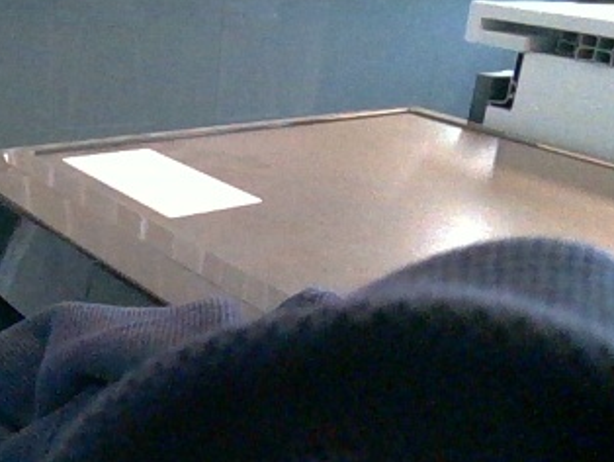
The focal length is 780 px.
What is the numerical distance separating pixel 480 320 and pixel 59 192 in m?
0.384

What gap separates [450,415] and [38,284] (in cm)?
33.7

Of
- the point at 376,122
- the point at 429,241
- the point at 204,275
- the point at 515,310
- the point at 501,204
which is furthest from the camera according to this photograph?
the point at 376,122

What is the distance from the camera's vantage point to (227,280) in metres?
0.349

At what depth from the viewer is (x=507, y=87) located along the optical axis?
790 mm

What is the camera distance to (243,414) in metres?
0.083

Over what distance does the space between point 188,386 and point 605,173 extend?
0.649 m

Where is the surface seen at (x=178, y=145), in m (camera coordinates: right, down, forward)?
(-0.091, -0.060, 0.545)

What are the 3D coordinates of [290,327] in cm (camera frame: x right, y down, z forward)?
(-0.2, 1.0, 8.2)

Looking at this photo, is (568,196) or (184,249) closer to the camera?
(184,249)

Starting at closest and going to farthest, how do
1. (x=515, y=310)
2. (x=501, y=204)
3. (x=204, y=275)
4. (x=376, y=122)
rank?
(x=515, y=310), (x=204, y=275), (x=501, y=204), (x=376, y=122)

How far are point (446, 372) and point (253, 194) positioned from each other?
402 millimetres

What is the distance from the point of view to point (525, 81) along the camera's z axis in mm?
769

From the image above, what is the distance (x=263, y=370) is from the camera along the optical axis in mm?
82

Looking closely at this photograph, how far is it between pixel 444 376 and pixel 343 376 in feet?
0.034

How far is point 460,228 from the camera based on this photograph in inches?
19.35

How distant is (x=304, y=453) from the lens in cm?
8.4

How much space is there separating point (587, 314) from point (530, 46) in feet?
2.376

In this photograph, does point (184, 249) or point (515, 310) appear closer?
point (515, 310)

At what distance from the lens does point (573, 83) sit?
2.432ft

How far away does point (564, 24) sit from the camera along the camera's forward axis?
741 millimetres

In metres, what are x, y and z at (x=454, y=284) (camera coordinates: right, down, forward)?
(0.016, 0.006, 0.086)

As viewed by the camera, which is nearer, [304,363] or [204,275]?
[304,363]
